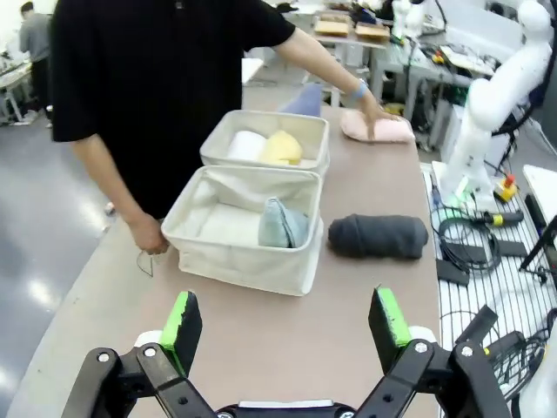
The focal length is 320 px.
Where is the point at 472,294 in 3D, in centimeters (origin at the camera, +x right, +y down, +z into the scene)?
(53.1, 22.4, 72.7)

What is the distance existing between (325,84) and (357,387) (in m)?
3.42

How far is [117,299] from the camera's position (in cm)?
154.4

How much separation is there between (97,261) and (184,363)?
77.12 inches

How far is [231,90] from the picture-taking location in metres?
0.81

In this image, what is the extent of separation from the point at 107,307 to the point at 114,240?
0.49 metres

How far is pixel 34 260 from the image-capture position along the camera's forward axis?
1.74 m

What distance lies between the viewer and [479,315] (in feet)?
2.21

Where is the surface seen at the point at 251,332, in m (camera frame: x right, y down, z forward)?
(-0.046, 0.217, 0.544)

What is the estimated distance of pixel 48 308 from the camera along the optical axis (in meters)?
1.48

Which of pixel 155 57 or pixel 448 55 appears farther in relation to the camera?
pixel 448 55

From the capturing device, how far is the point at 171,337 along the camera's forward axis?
10.6cm

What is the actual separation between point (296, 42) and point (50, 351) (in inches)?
72.40

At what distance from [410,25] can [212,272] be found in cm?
235.7

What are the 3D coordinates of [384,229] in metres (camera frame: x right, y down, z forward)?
(0.217, 0.034, 0.615)

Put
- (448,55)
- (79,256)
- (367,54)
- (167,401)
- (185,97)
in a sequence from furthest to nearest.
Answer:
(367,54)
(448,55)
(79,256)
(185,97)
(167,401)

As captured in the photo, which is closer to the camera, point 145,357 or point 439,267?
point 145,357

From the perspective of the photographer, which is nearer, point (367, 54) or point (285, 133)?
point (285, 133)

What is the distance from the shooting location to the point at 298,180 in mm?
665

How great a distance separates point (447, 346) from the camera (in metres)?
0.64

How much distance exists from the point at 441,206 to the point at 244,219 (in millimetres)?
664

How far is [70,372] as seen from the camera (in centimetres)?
120.7

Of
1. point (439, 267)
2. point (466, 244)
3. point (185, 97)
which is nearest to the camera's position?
point (185, 97)
